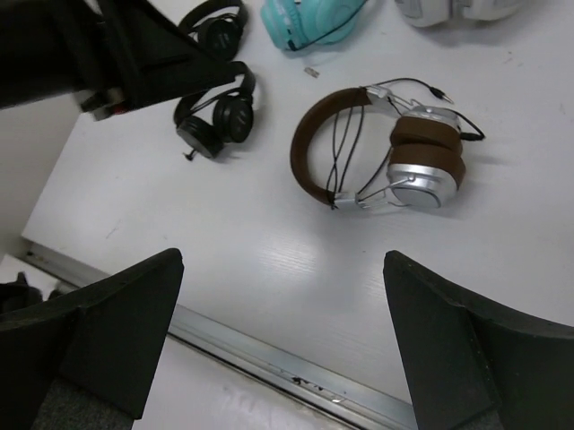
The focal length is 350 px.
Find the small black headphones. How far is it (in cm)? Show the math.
Location: (231, 125)
Edge pixels: (184, 140), (254, 90)
Size in the image = sqrt((254 - 184)^2 + (140 - 90)^2) = 86 px
Real size ≈ 12.9 cm
Depth = focal length * real size / size in the image = 350 * 12.9 / 86 = 52.5 cm
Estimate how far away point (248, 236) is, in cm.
47.9
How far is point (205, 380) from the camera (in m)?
0.430
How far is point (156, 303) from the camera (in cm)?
12.3
